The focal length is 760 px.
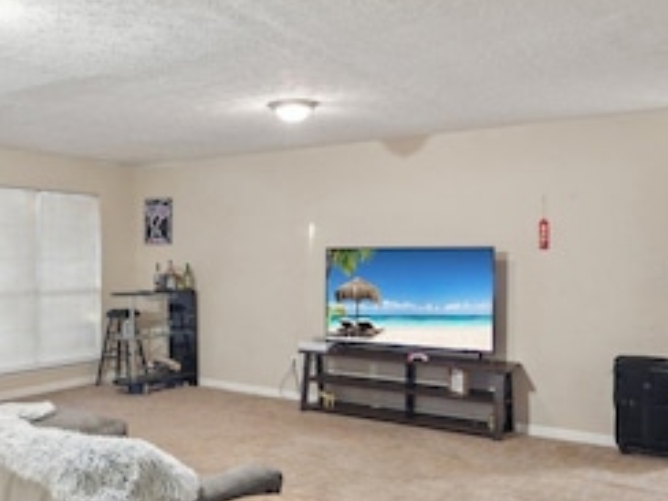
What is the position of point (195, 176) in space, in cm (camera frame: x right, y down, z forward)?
(-151, -78, 789)

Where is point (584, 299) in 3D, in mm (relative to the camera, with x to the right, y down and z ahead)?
(1774, 368, 6072)

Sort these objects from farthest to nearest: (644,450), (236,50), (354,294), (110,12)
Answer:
(354,294)
(644,450)
(236,50)
(110,12)

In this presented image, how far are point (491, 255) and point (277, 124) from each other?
1.94 metres

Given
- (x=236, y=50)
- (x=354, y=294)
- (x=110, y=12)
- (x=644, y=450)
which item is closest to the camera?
(x=110, y=12)

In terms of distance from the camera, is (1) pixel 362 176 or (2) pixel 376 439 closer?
(2) pixel 376 439

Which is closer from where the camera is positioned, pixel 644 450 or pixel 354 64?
pixel 354 64

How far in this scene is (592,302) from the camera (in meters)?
6.05

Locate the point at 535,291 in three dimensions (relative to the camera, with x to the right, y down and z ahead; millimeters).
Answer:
(1470, 319, 6236)

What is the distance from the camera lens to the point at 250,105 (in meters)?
5.15

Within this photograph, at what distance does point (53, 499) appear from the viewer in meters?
2.06

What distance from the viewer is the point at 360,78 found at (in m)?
4.49

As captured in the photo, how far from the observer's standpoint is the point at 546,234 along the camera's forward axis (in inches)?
243

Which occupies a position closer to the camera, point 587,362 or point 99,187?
point 587,362

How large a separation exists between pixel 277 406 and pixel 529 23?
171 inches

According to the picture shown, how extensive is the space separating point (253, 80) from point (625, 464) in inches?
137

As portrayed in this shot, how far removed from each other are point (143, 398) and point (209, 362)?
97cm

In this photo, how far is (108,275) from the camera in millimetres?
8002

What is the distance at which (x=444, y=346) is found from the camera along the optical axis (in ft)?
20.7

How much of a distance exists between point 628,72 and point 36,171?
17.0 feet

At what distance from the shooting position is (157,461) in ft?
7.01

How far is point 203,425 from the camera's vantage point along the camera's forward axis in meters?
5.98

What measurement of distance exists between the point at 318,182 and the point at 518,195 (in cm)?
179
